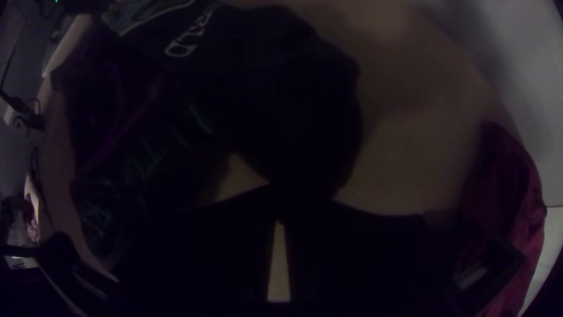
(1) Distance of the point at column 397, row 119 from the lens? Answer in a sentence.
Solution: It's 172 millimeters away.
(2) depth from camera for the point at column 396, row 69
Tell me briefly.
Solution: Close to 182 millimeters.
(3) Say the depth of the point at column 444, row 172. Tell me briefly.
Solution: Looks like 158 millimeters.
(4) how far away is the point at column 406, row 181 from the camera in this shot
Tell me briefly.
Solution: Around 161 millimeters.
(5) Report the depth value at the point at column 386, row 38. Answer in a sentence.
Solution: The camera is 190 millimeters from the point at column 386, row 38.
